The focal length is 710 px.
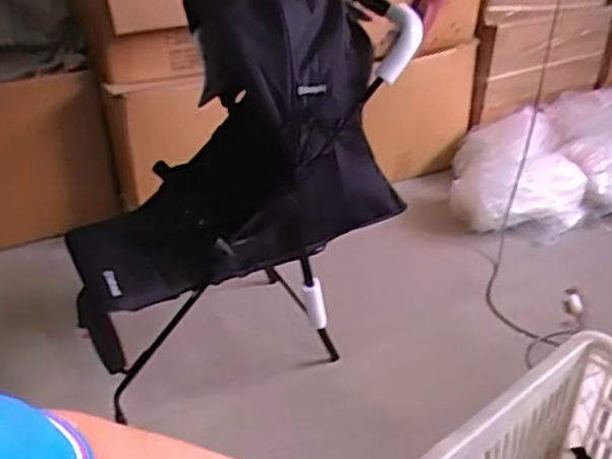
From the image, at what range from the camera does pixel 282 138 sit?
43.70 inches

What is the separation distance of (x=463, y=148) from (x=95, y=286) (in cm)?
93.6

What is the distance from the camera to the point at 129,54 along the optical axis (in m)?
1.189

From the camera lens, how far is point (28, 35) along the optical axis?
3.833ft

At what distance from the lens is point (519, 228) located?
1.679m

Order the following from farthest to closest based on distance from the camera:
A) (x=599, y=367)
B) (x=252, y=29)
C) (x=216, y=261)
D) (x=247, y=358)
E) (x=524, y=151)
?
(x=524, y=151), (x=247, y=358), (x=216, y=261), (x=252, y=29), (x=599, y=367)

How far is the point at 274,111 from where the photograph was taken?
106.9 centimetres

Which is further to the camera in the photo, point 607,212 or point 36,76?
point 607,212

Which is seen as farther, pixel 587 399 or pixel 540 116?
pixel 540 116

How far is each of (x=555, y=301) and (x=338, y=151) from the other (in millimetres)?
748

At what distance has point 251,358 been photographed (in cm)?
146.3

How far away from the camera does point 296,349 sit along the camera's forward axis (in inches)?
57.60

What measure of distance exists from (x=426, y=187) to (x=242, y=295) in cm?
52.5

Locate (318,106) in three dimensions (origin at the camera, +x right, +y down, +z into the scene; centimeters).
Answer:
(1.9, -19.1, 109.3)

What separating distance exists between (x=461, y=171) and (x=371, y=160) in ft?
1.875

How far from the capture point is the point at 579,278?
1.647 m

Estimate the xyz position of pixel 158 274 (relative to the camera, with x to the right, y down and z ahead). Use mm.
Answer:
(-242, 74, 1165)

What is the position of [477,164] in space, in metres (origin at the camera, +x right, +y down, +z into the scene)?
(0.412, -0.157, 1.687)

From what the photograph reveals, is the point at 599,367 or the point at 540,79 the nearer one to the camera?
the point at 599,367

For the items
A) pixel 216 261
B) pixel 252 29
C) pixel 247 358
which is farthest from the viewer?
pixel 247 358

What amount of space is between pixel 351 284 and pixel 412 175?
0.408 metres

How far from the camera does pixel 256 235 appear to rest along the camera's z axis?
1.187 m

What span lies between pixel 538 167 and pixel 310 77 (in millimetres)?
822
